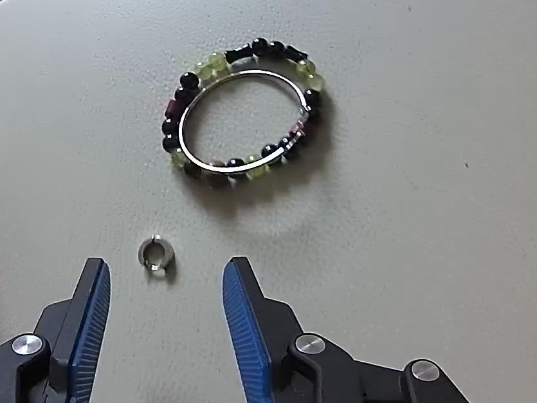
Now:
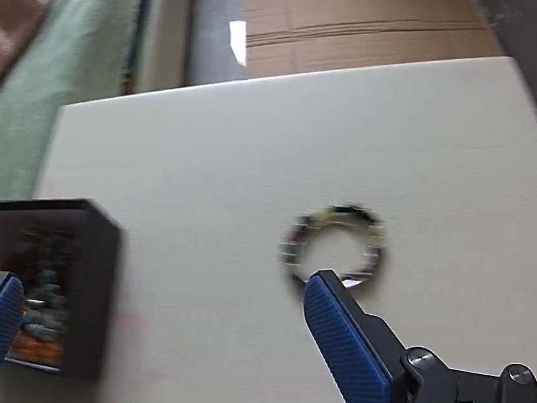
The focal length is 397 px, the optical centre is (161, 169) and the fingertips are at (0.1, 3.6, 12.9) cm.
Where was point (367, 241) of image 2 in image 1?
[293, 86]
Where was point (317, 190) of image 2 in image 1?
[204, 38]
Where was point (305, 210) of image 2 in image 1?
[193, 67]
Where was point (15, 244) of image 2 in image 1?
out of view
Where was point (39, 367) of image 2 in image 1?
out of view
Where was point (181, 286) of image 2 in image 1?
[36, 223]
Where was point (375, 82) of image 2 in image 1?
out of view
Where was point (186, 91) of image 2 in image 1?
out of view
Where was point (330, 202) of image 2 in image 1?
[227, 47]
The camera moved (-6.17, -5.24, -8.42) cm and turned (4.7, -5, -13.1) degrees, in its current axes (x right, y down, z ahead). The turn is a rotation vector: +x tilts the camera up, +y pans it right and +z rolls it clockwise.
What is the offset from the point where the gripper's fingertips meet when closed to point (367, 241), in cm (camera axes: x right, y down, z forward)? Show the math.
Match in image 1: (293, 86)
Lens distortion: too large to triangulate
Estimated depth ≈ 22.8 cm
Right of the camera ≈ 13.2 cm
Down from the camera ≈ 4.6 cm
From the fingertips = (right, down, depth) − fingertips = (13.2, 4.6, 22.8) − (0.1, 3.6, 12.9) = (13.1, 1.0, 9.9) cm
Is that point where the fingertips would close? no
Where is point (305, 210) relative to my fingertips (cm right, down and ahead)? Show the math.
Match in image 1: (193, 67)
Lens distortion: small
With the camera's turn undone = (193, 67) rotated by (-4.7, 5, 13.1) degrees = (246, 113)
Shift in y = 113 − 210 = -97 px
Pixels from centre = 113 − 169 = -56 px
Depth = (focal length × move down − pixels from centre × move ahead) ÷ shift = (397 × (-5.24) − (-56) × (-8.42)) ÷ (-97) = (-2080.28 − 471.52) ÷ (-97) = -2551.8 ÷ (-97) = 26.3 cm
Right of the camera ≈ 10.0 cm
Down from the camera ≈ 2.9 cm
From the fingertips = (right, down, depth) − fingertips = (10.0, 2.9, 26.3) − (0.1, 3.6, 12.9) = (9.9, -0.7, 13.4) cm
Is that point where the fingertips would close? no
